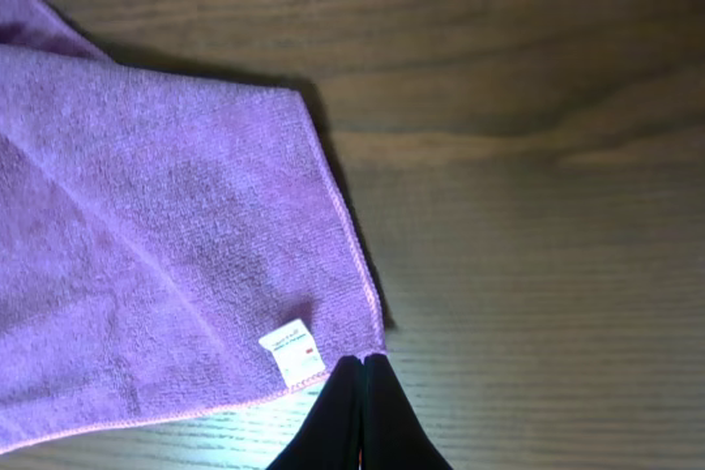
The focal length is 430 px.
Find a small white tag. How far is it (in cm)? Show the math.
Position in the image: (290, 341)
Edge pixels: (279, 327), (307, 378)
Apparent span = √((307 - 279)² + (378 - 327)²) = 58 px
Physical span ≈ 2.8 cm
Distance = focal length · physical span / apparent span = 430 · 2.8 / 58 = 20.8 cm
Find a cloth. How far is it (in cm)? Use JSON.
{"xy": [150, 235], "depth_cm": 19.4}
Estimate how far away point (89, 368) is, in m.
0.22
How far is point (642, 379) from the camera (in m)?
0.19
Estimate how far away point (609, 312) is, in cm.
18.9
